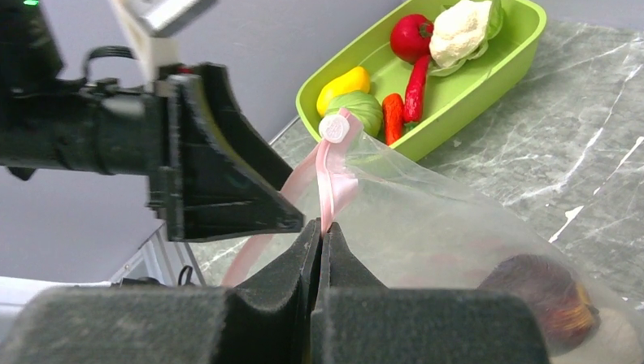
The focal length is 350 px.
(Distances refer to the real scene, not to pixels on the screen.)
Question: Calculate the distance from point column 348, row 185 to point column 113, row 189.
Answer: 660 mm

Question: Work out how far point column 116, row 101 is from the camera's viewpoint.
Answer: 224 mm

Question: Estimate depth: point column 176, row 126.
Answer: 203 mm

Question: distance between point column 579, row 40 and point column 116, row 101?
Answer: 598 mm

